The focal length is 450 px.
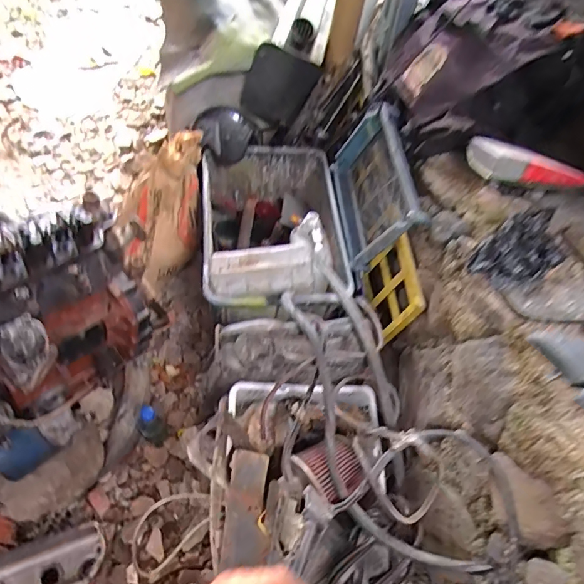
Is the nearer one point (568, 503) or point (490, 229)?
point (568, 503)

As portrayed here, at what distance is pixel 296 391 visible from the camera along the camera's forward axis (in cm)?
106.4

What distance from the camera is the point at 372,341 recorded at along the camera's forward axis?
101.1 centimetres

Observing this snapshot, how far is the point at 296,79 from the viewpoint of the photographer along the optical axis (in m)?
1.556

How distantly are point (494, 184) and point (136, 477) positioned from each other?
117.4cm

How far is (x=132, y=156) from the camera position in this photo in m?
1.926

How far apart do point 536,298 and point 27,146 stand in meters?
1.959

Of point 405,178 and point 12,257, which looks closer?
point 12,257

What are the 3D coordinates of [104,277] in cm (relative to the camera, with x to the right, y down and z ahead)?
(-42.4, -3.3, 102.1)

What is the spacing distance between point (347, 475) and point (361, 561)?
0.510 ft

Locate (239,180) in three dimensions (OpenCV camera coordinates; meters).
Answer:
(-0.182, -0.382, 1.548)

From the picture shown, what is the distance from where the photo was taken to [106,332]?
3.497ft

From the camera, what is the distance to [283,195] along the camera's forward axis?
1.561m

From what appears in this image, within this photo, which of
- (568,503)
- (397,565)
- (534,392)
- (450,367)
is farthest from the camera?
(450,367)

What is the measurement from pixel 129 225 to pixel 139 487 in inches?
27.48

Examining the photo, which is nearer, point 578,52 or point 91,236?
point 91,236

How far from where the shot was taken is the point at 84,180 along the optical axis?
5.999 ft

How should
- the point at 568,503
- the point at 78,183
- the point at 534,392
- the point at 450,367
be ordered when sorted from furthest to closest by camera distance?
1. the point at 78,183
2. the point at 450,367
3. the point at 534,392
4. the point at 568,503

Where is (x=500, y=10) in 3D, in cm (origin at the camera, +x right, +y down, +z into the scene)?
(53.5, -72.0, 115.5)

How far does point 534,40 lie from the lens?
1076 millimetres

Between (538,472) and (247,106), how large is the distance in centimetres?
144.4

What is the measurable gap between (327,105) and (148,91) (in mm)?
1125

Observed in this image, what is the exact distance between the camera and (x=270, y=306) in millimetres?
1189
